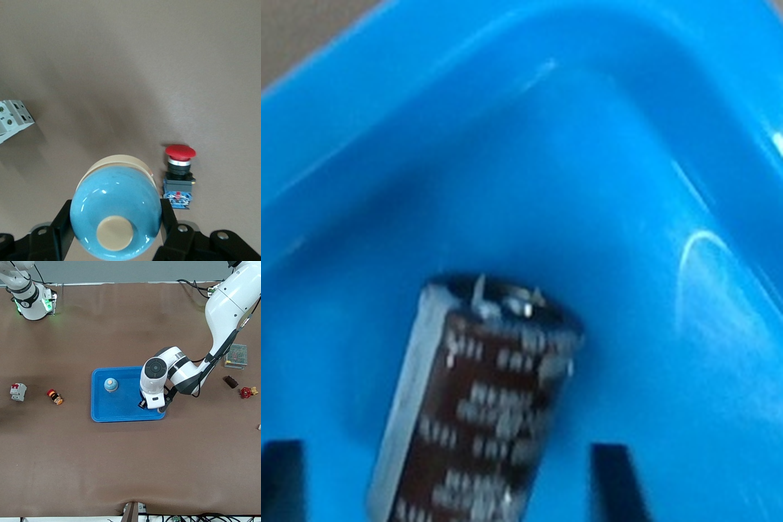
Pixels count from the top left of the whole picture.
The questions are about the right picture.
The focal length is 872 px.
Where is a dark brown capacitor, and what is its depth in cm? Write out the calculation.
Position in the image: (474, 422)
Edges: (393, 402), (545, 445)
Span in pixels = √((545 − 393)² + (445 − 402)²) = 158 px
Physical span ≈ 2.7 cm
Depth = focal length × physical span ÷ span in pixels = 872 × 2.7 ÷ 158 = 14.9 cm
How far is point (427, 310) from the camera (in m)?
0.147
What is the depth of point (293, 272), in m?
0.165
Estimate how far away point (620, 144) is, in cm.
16.0
